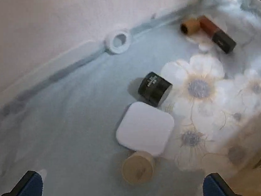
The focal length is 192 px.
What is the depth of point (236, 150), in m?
0.224
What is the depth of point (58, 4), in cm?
17.3
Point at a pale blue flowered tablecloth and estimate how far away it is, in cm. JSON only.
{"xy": [67, 164], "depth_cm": 22.7}
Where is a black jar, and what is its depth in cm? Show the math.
Position in the image: (153, 88)
Opposite edges: (141, 81), (166, 98)
Apparent size = sqrt((166 - 141)**2 + (98 - 81)**2) = 30 px
Real size ~ 3.6 cm
Distance from the camera = focal length * real size / apparent size = 192 * 3.6 / 30 = 23.0 cm
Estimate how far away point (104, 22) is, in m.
0.237
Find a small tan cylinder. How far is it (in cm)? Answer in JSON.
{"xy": [189, 25], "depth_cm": 28.6}
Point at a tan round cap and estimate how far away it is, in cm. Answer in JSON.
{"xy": [138, 168], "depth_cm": 20.2}
